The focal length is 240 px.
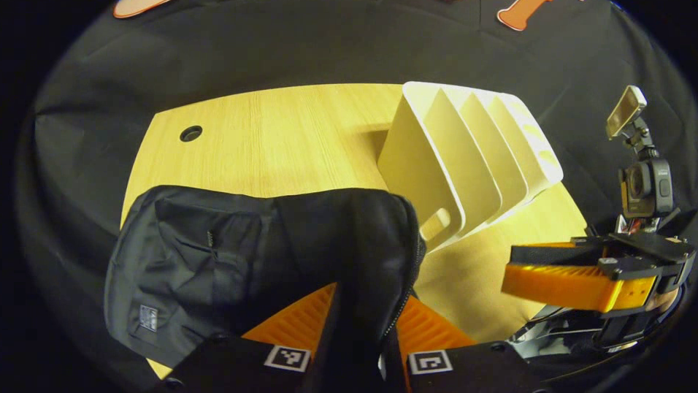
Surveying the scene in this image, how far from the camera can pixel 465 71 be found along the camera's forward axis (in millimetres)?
617

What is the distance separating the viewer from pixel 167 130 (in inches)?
17.54

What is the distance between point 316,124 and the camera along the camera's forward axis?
1.667ft

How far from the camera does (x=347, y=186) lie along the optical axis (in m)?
0.43

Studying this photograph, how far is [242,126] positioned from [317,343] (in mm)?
530

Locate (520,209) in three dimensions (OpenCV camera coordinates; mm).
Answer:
(432, 36, 476)

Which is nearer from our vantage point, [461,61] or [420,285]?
[420,285]

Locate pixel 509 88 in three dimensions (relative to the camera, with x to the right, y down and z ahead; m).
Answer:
(0.630, -0.495, 0.669)

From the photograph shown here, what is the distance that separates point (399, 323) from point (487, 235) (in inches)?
16.74

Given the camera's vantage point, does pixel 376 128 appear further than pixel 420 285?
Yes

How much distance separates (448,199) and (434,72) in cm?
59.0

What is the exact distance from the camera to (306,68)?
52.4 cm

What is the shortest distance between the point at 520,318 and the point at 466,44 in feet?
2.69

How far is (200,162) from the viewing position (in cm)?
40.9

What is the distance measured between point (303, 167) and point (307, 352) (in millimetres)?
402

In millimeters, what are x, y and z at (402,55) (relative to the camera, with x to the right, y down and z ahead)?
(145, -451, 536)

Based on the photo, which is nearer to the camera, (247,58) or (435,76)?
(247,58)

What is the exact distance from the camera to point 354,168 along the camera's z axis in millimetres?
456

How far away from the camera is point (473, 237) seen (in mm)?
412

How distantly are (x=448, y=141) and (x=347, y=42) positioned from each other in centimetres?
38.1

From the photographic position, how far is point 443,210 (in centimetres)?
30.5
